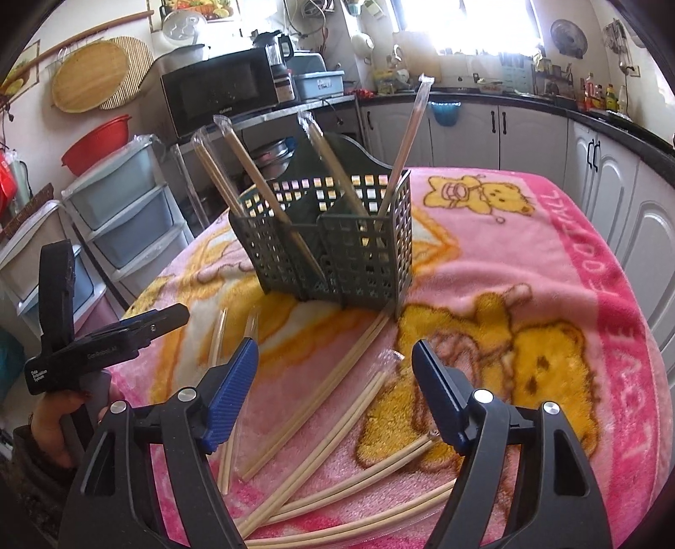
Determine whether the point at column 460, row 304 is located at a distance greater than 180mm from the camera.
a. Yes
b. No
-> a
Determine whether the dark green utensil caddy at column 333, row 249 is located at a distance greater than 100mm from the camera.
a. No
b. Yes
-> b
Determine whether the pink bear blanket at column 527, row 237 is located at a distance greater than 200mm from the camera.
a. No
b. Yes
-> b
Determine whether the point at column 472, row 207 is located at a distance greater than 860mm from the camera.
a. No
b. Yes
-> a
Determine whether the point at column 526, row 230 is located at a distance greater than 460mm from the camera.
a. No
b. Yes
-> a
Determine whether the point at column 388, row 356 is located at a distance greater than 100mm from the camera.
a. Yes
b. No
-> a
